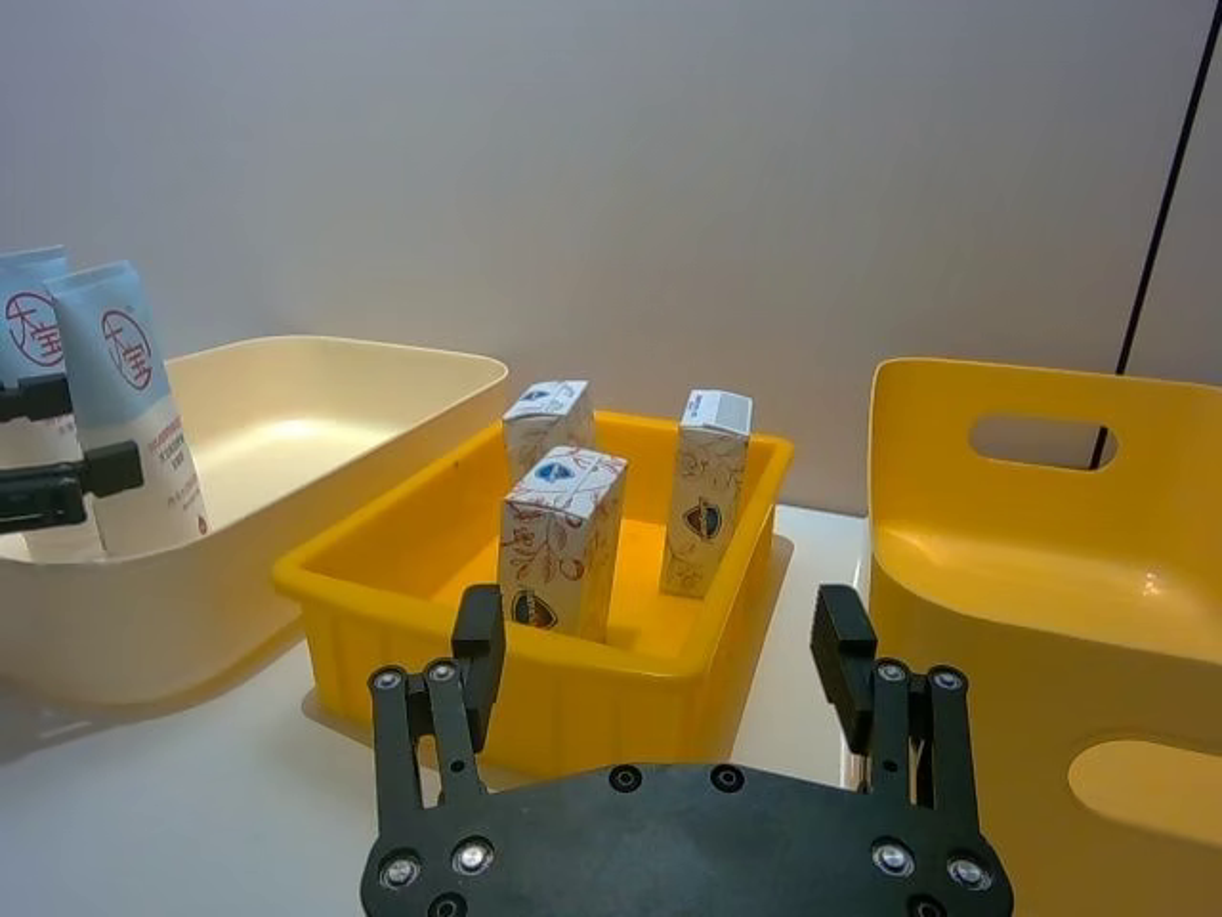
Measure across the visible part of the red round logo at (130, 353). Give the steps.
Physical size ≈ 3.7 cm
Endpoints: (117, 312), (142, 388)
Apparent size = √((142 − 117)² + (388 − 312)²) = 80 px
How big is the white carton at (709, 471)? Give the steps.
Physical size ≈ 11.1 cm
Endpoints: (693, 596), (720, 392)
Apparent size = √((720 − 693)² + (596 − 392)²) = 206 px
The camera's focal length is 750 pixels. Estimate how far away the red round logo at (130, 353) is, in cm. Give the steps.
Depth = focal length × physical size / apparent size = 750 × 3.7 / 80 = 34.7 cm
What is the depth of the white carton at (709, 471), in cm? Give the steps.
Depth = focal length × physical size / apparent size = 750 × 11.1 / 206 = 40.4 cm
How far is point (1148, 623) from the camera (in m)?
0.407
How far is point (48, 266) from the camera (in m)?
0.393
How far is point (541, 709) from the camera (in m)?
0.271
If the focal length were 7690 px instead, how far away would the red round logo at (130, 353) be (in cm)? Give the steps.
Depth = focal length × physical size / apparent size = 7690 × 3.7 / 80 = 355.7 cm
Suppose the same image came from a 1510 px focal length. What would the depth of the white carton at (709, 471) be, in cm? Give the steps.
Depth = focal length × physical size / apparent size = 1510 × 11.1 / 206 = 81.4 cm
